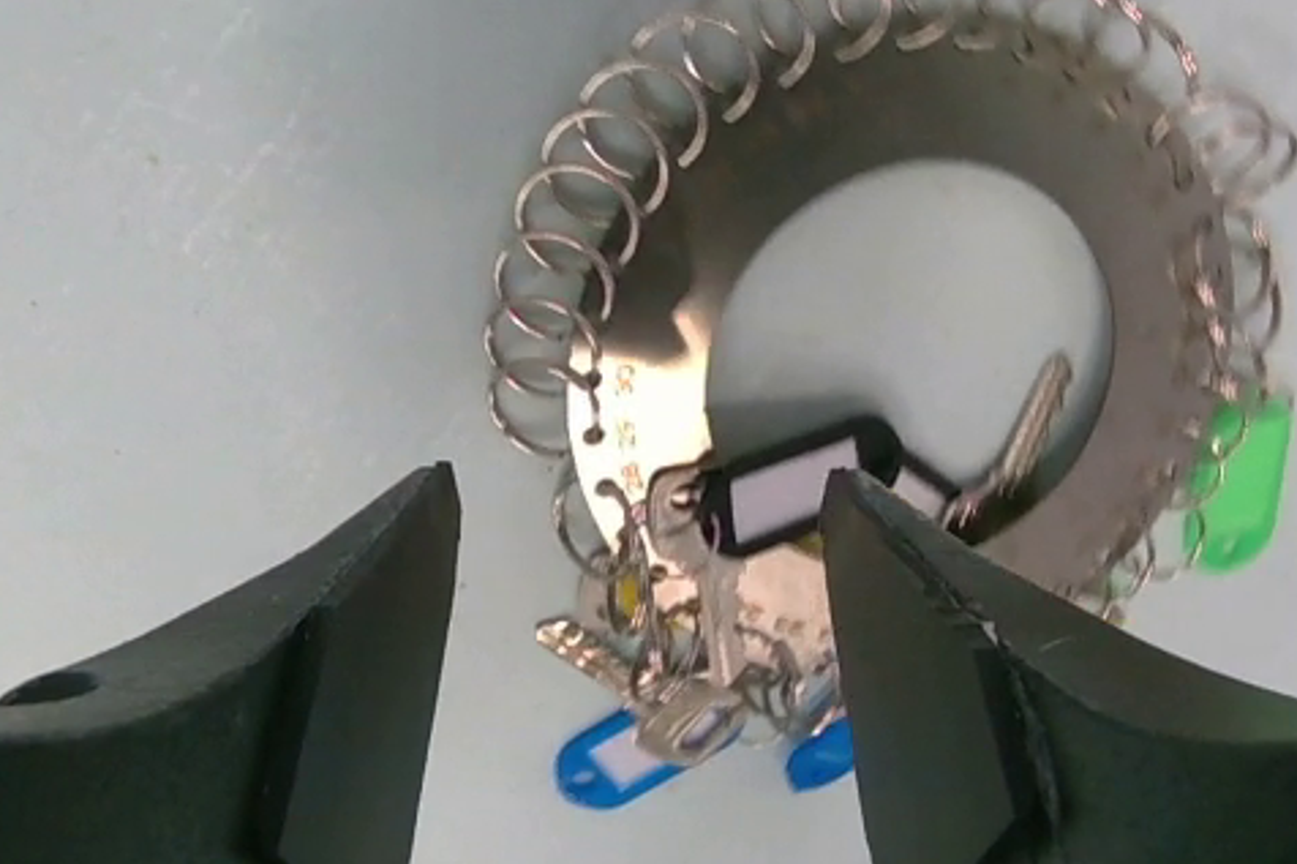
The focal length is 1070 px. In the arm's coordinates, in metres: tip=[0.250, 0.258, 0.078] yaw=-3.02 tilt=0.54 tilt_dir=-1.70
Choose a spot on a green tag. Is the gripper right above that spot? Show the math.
Green tag: at (1238, 527)
Going straight down, the gripper lands at: (594, 331)
Gap right in the image: about 0.154 m
Gap up in the image: about -0.060 m
Image right, in the arm's axes = (cos(yaw), sin(yaw)) = (cos(-3.02), sin(-3.02)) = (-0.993, -0.121)
Image up, in the arm's axes = (-sin(yaw), cos(yaw)) = (0.121, -0.993)
Move = gap right * image right + gap up * image up = 0.154 * (-0.993, -0.121) + (-0.060) * (0.121, -0.993) = (-0.160, 0.041) m
New position = tip + move = (0.250, 0.258) + (-0.160, 0.041) = (0.090, 0.299) m
Distance to move = sqrt((-0.160)^2 + 0.041^2) = 0.165 m
Lined up (within 0.02 m)? 0.165 >= 0.02, so no
